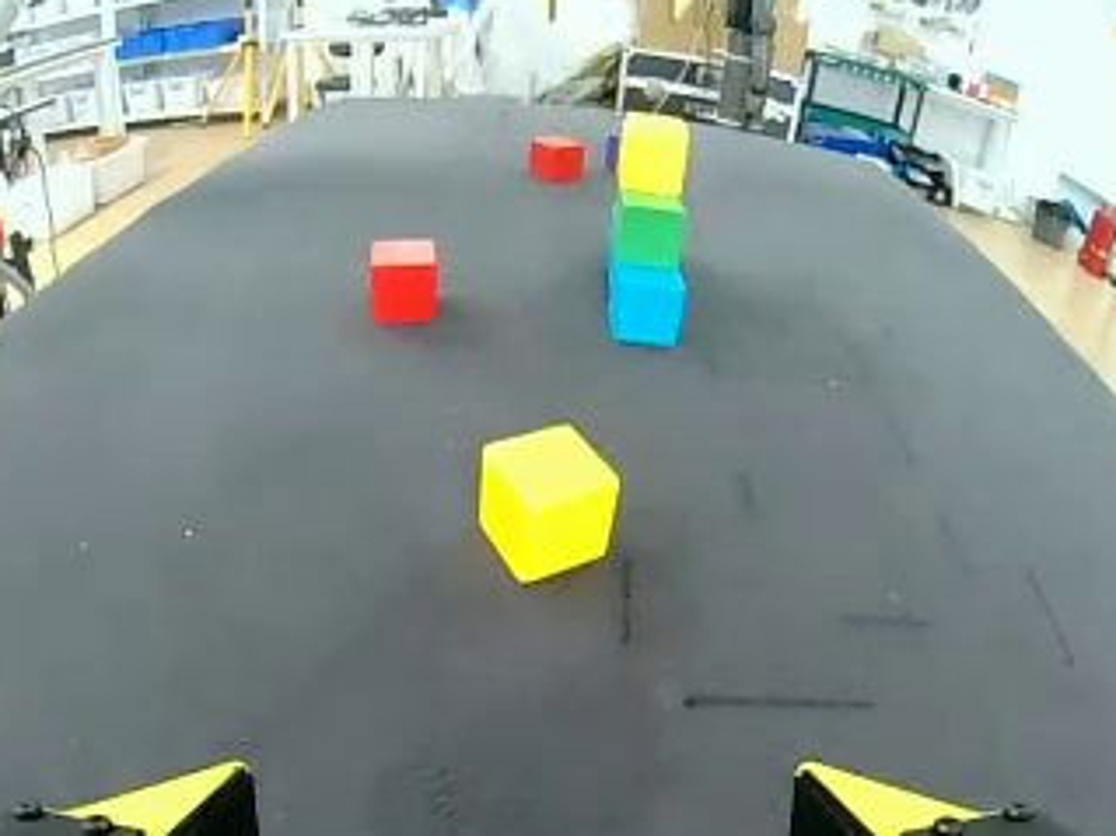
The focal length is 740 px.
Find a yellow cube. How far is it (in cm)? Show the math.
Position in the image: (547, 487)
Opposite edges: (479, 520), (618, 483)
Apparent size = √((618 − 479)² + (520 − 483)²) = 144 px
Physical size ≈ 4.3 cm
Depth = focal length × physical size ÷ apparent size = 740 × 4.3 ÷ 144 = 22.1 cm
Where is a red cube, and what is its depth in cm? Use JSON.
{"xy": [407, 271], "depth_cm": 31.9}
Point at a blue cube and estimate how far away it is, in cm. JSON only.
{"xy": [641, 295], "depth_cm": 32.1}
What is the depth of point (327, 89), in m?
3.656
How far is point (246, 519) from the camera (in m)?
0.225
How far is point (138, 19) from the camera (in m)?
3.550
